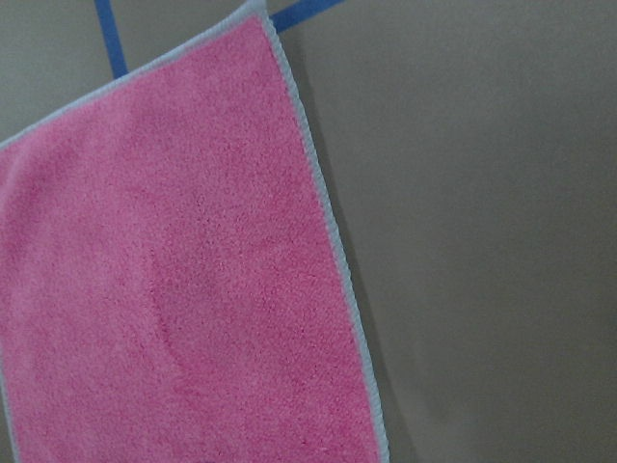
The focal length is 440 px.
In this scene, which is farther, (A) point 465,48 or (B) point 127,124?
(B) point 127,124

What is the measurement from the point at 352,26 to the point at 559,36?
0.281 ft

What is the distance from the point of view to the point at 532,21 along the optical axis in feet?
0.58

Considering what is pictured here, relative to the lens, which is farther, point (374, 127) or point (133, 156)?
point (133, 156)

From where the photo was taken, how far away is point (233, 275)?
225 millimetres

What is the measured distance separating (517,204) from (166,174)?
172 millimetres

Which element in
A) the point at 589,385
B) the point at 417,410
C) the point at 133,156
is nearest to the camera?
the point at 589,385

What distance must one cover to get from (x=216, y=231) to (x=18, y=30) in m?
0.19

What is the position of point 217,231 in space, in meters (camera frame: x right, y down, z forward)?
(-0.047, 0.001, 0.228)

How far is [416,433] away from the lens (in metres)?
0.20

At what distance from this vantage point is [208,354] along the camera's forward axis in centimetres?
23.0

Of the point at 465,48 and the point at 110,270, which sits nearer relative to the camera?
the point at 465,48

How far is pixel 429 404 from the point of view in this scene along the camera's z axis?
19.3cm

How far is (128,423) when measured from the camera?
0.810ft

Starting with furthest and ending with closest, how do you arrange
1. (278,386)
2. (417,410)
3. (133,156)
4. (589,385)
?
(133,156) > (278,386) > (417,410) > (589,385)

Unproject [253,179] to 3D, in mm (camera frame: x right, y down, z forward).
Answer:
(-28, -25, 221)

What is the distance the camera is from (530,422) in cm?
17.9

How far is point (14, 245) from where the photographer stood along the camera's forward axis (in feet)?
0.92

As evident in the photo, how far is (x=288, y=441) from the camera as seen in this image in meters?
0.21

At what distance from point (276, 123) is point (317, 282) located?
0.08 metres

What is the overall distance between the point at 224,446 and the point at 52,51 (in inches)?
9.82

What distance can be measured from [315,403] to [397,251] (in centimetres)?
8.2

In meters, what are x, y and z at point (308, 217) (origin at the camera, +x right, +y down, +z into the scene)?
(0.000, -0.006, 0.211)
